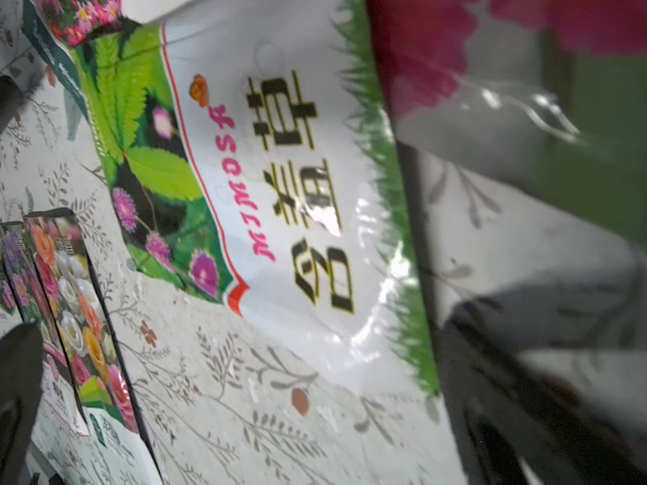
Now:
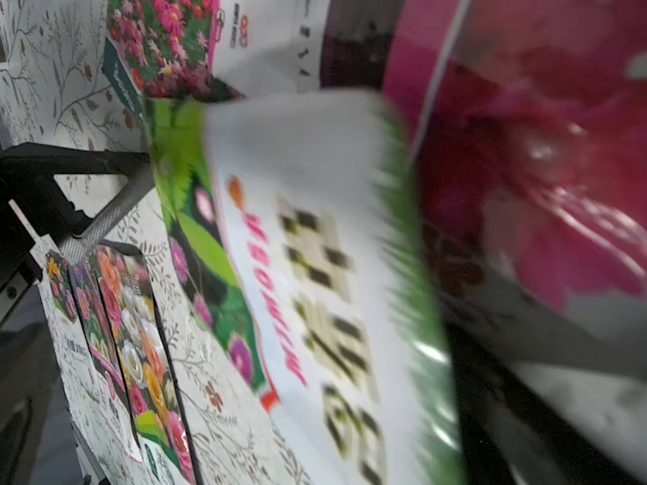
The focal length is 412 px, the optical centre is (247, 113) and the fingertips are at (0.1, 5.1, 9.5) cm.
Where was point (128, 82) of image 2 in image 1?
[47, 36]
